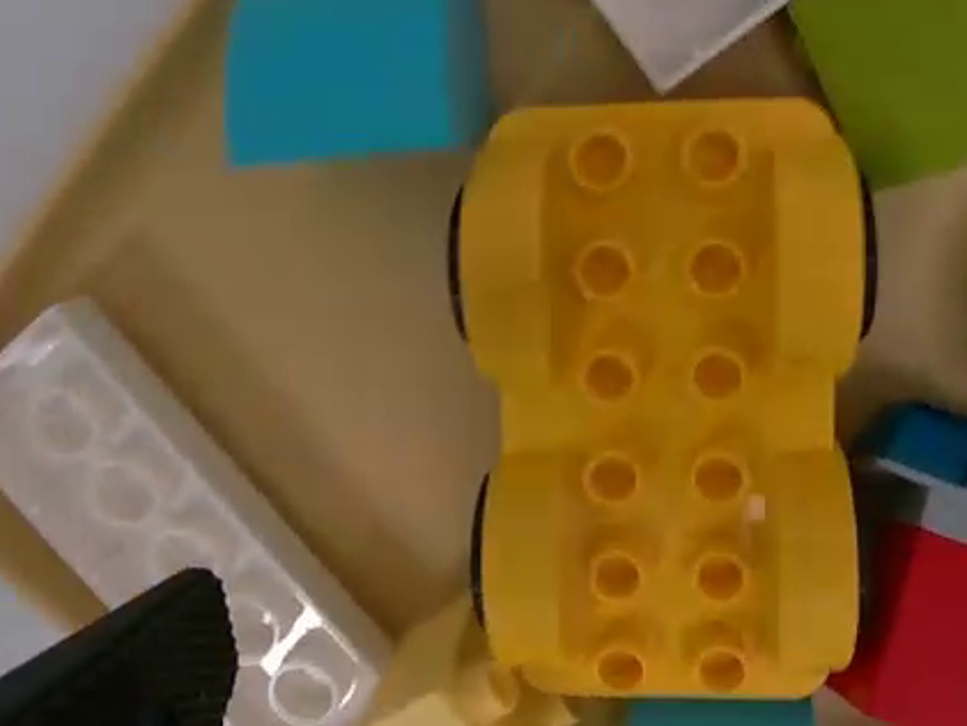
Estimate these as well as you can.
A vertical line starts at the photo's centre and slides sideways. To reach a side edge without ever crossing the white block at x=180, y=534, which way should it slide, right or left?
right
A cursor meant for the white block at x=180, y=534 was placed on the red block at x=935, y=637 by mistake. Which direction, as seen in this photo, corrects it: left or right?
left
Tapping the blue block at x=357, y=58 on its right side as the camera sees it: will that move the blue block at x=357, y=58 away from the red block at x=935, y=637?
yes
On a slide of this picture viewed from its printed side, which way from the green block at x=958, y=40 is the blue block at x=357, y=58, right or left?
left
